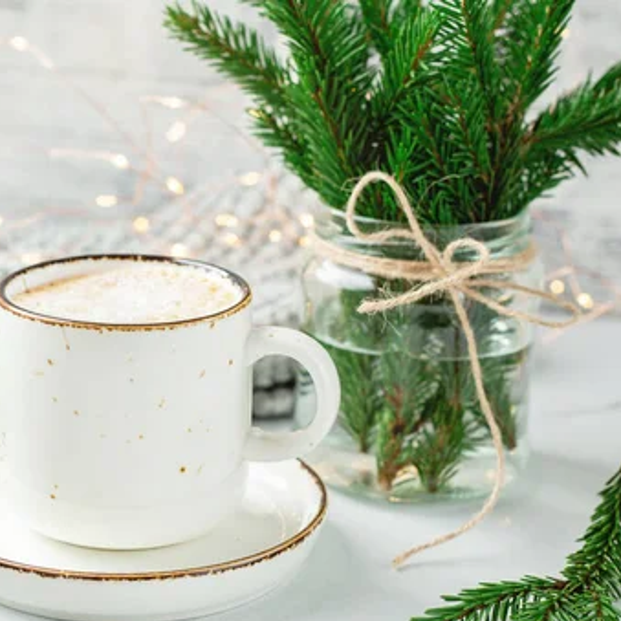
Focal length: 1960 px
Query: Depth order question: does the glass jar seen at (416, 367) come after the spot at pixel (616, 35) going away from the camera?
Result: No
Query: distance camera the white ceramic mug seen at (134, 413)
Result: 653 millimetres
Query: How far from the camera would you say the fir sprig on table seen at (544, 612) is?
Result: 638 millimetres
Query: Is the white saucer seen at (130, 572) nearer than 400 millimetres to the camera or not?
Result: No
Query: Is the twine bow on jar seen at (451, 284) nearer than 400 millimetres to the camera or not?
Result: No
